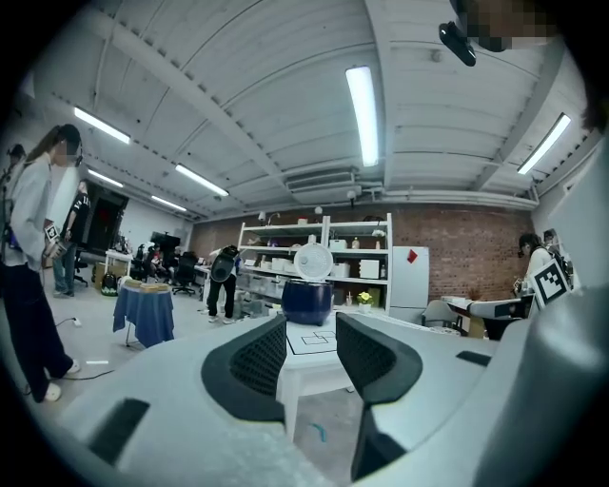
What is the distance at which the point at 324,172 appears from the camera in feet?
7.972

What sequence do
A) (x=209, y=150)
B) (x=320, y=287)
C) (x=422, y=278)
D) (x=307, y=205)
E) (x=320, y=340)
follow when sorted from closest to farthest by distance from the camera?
(x=320, y=340) → (x=320, y=287) → (x=422, y=278) → (x=209, y=150) → (x=307, y=205)

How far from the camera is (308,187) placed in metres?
2.481

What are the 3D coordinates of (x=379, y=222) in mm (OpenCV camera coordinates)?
(994, -303, 1928)

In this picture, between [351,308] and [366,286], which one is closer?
[351,308]

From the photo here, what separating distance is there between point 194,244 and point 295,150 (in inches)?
216.75

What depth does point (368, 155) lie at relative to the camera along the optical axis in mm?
1497

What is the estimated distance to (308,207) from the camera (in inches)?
123.64

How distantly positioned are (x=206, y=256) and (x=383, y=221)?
5.267 m

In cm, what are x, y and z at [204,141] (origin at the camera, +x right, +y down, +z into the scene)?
(-170.1, -165.0, 171.8)

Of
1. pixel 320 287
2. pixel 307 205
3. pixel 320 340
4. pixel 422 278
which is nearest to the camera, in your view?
pixel 320 340

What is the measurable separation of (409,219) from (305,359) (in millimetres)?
2813

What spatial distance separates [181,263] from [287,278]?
3.095m

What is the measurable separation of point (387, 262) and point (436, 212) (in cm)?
156.4

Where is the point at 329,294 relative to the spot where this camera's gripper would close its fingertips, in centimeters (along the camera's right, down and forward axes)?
(9.7, 21.6, 61.6)

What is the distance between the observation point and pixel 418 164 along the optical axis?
1.827 metres

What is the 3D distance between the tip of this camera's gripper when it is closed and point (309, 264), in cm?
86.1

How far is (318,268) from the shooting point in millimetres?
952

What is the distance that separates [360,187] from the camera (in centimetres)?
229.9

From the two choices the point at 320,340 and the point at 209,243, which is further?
the point at 209,243

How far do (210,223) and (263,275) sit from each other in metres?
3.640

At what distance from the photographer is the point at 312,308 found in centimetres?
65.2

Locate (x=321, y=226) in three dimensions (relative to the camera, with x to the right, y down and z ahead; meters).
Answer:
(0.185, -0.263, 2.281)

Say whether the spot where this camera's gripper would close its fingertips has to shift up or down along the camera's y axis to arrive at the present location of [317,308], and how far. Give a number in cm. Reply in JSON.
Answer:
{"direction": "down", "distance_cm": 26.3}

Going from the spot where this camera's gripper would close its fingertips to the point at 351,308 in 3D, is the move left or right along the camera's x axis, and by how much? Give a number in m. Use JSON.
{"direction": "right", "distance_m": 0.570}

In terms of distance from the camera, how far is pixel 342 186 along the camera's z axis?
238.7cm

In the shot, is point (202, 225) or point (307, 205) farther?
point (202, 225)
